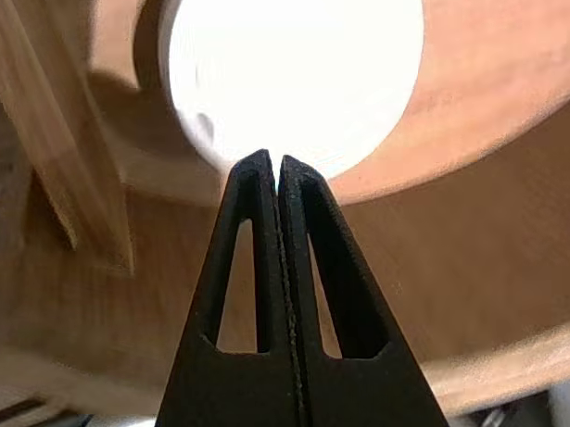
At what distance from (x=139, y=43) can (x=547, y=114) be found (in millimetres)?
184

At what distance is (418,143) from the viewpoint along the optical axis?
272 millimetres

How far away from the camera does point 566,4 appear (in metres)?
0.27

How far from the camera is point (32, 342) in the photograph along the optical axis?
0.15 m

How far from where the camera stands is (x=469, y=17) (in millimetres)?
253

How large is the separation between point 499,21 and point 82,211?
0.19 meters

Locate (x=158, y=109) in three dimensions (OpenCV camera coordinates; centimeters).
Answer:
(-4.9, -4.0, 23.2)

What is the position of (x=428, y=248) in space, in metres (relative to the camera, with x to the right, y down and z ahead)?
(0.053, 0.013, 0.236)

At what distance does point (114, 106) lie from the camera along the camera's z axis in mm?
226

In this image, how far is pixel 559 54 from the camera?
0.899 ft

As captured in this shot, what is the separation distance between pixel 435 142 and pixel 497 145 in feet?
0.10

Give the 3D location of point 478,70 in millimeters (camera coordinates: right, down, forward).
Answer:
(81, -61, 265)

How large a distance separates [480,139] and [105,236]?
17.6 centimetres

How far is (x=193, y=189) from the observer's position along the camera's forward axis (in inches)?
9.79

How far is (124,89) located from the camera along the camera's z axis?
8.82 inches

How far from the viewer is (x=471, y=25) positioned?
0.837 ft
